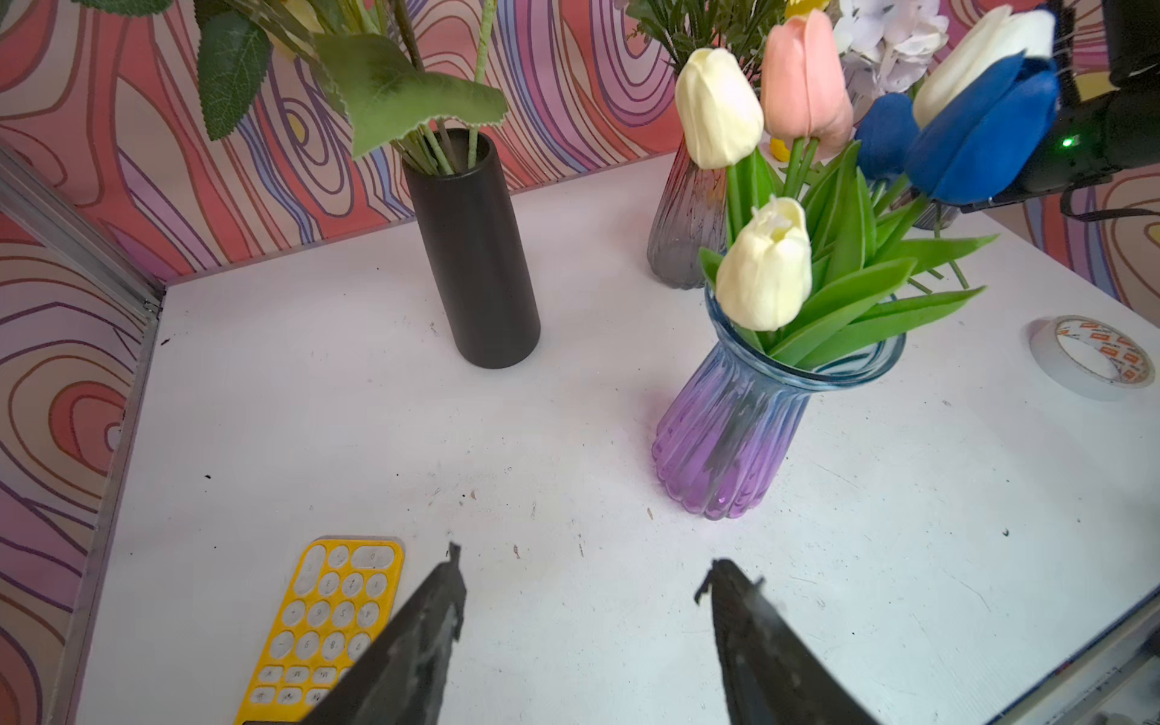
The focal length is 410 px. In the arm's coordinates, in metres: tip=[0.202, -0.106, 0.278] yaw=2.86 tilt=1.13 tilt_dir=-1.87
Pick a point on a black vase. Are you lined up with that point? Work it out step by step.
Black vase: at (465, 212)
Spot straight below the gripper: (575, 658)
Offset right in the image ≈ -0.086 m
Offset up in the image ≈ 0.252 m
Image right, in the arm's axes = (cos(yaw), sin(yaw)) = (cos(2.86), sin(2.86)) = (-0.961, 0.278)
Image up, in the arm's axes = (-sin(yaw), cos(yaw)) = (-0.278, -0.961)
Move = offset right × image right + offset up × image up = -0.086 × (-0.961, 0.278) + 0.252 × (-0.278, -0.961) = (0.013, -0.266) m
Goal = tip + move = (0.202, -0.106) + (0.013, -0.266) = (0.215, -0.372) m
Distance to move = √(0.013² + (-0.266)²) = 0.266 m
Lined up (within 0.02 m)? 0.266 ≥ 0.02, so no
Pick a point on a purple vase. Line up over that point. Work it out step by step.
Purple vase: at (727, 429)
Spot straight below the gripper: (575, 658)
Offset right in the image ≈ 0.099 m
Offset up in the image ≈ 0.111 m
Image right, in the arm's axes = (cos(yaw), sin(yaw)) = (cos(2.86), sin(2.86)) = (-0.961, 0.278)
Image up, in the arm's axes = (-sin(yaw), cos(yaw)) = (-0.278, -0.961)
Move = offset right × image right + offset up × image up = 0.099 × (-0.961, 0.278) + 0.111 × (-0.278, -0.961) = (-0.126, -0.079) m
Goal = tip + move = (0.202, -0.106) + (-0.126, -0.079) = (0.076, -0.185) m
Distance to move = √((-0.126)² + (-0.079)²) = 0.149 m
Lined up before the move (within 0.02 m)? 0.149 ≥ 0.02, so no
